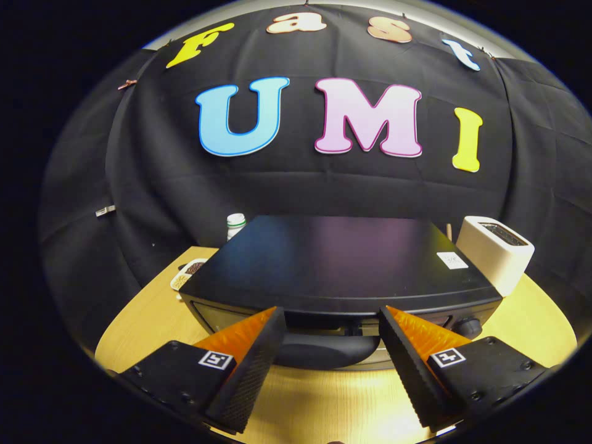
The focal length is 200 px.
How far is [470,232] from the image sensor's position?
359 millimetres

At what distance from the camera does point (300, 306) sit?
0.471ft

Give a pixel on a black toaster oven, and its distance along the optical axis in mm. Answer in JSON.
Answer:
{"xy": [335, 259], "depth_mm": 203}

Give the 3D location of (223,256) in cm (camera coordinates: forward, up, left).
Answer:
(22.1, -4.4, 8.5)

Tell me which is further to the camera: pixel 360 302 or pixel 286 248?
pixel 286 248

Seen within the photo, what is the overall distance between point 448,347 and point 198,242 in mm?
805

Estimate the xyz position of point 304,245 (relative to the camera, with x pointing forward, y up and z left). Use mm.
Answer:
(236, -32, -9)

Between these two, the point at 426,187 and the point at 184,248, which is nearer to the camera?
the point at 426,187

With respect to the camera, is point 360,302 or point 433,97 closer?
point 360,302

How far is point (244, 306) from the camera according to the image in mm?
147

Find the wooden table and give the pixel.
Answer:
(526, 320)

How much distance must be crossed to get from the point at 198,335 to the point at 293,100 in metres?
0.741

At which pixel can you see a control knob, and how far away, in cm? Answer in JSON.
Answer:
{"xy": [469, 327], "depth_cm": 10.9}

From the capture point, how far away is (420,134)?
1.741 feet

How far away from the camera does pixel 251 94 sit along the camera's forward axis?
53.2 centimetres

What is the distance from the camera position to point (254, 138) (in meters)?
0.588

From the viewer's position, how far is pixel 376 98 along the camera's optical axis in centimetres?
50.5

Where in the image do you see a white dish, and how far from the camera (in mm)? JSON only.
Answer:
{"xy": [184, 275], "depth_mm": 473}

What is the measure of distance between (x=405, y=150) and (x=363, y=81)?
12.50 inches

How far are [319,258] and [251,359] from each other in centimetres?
14.5

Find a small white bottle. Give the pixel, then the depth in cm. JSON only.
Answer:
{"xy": [235, 225], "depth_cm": 43.2}

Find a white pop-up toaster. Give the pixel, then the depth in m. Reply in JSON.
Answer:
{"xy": [496, 250], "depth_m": 0.252}

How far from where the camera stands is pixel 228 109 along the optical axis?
1.812 ft
